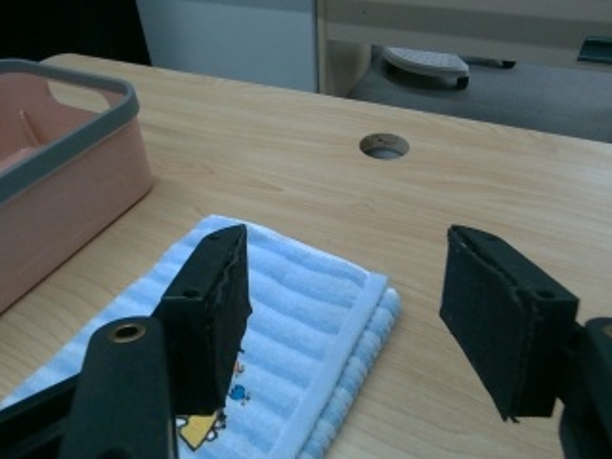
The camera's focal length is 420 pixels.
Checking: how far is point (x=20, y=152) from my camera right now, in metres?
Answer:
0.429 metres
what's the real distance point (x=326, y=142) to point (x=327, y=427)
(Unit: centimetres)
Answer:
28.9 centimetres
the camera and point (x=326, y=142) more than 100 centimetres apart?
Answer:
No
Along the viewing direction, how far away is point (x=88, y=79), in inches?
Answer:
13.9 inches
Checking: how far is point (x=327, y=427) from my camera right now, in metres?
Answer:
0.205 metres
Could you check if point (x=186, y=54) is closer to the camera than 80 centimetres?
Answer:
No
